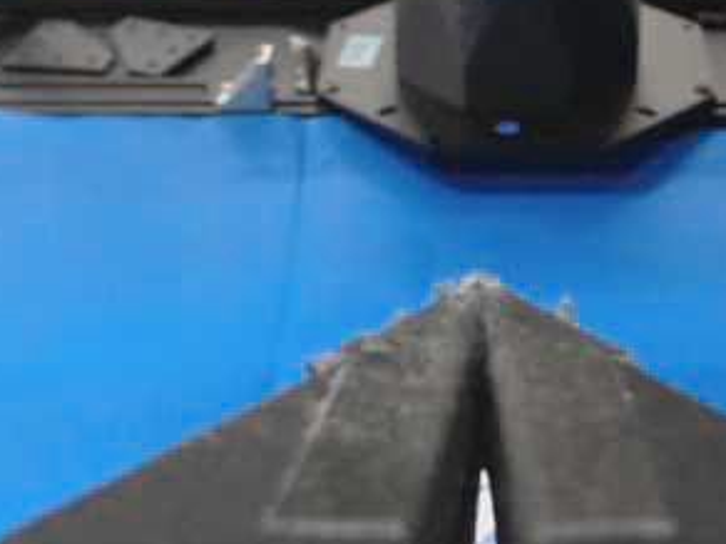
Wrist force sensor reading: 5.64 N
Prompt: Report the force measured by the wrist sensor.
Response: 5.64 N

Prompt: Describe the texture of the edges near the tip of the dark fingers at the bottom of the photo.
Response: The edges look rough and frayed, with ragged, pale bits sticking out.

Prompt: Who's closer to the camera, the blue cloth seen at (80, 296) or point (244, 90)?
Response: the blue cloth seen at (80, 296)

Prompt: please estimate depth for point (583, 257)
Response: approx. 701 mm

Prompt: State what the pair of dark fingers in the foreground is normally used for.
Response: Gripping and picking up objects.

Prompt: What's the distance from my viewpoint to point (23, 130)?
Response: approx. 823 mm

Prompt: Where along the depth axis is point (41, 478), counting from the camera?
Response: approx. 589 mm

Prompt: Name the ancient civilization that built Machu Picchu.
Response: Machu Picchu was built by the Inca civilization.

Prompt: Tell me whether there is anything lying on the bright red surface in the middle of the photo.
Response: The surface in the middle is blue, not red, and nothing appears to be lying on it.

